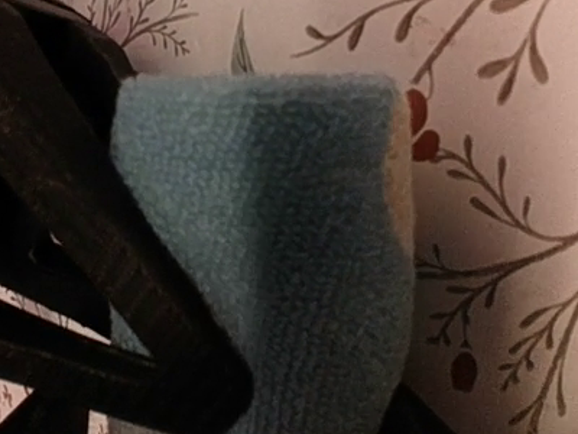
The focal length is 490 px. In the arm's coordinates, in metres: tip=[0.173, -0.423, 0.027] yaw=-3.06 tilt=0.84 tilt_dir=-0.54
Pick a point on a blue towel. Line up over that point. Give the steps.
Blue towel: pixel (272, 181)
Going straight down, the gripper lands at: (222, 395)
Gap right in the picture ≈ 0.027 m
Gap up in the picture ≈ 0.048 m
Picture right, in the arm's axes = (cos(yaw), sin(yaw)) = (cos(-3.06), sin(-3.06)) = (-0.997, -0.082)
Picture up, in the arm's axes = (-sin(yaw), cos(yaw)) = (0.082, -0.997)
Move = gap right × picture right + gap up × picture up = 0.027 × (-0.997, -0.082) + 0.048 × (0.082, -0.997) = (-0.023, -0.050) m
Target = tip + move = (0.173, -0.423) + (-0.023, -0.050) = (0.150, -0.473) m
Distance to move = √((-0.023)² + (-0.050)²) = 0.055 m
Lined up before the move (within 0.02 m)? 0.055 ≥ 0.02, so no
